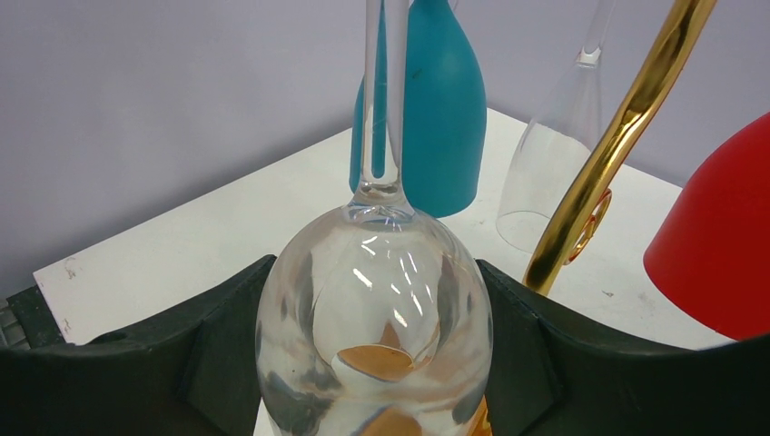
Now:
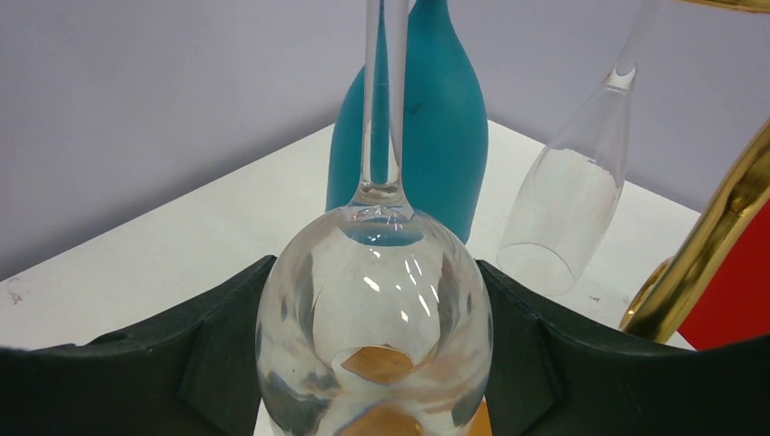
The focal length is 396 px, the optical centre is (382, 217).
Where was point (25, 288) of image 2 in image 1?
[79, 266]
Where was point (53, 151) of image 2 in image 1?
[103, 148]
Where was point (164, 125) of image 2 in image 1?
[198, 126]
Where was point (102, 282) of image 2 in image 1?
[140, 264]
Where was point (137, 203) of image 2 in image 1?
[175, 197]
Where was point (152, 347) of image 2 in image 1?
on the gripper
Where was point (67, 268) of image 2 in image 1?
[113, 251]
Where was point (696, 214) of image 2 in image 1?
hidden
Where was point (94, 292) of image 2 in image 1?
[134, 272]
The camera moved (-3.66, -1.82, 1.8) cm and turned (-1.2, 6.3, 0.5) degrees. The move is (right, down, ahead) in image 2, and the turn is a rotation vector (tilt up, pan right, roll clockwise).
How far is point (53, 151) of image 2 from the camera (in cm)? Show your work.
Match in image 1: (103, 148)
Lens distortion: small
Corrected for the turn = (103, 148) rotated by (1.2, -6.3, -0.5) degrees = (30, 136)
Shift in x = 30 - 53 = -23 px
Pixels from centre = 30 - 382 = -352 px
Depth = (focal length * move right - pixels from centre * move ahead) / shift = (396 * (-3.66) - (-352) * 1.8) / (-23) = (-1449.36 - (-633.6)) / (-23) = -815.76 / (-23) = 35.5 cm
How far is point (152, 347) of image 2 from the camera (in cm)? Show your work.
Match in image 1: it moves with the camera, so can't triangulate
Estimated depth ≈ 6.6 cm
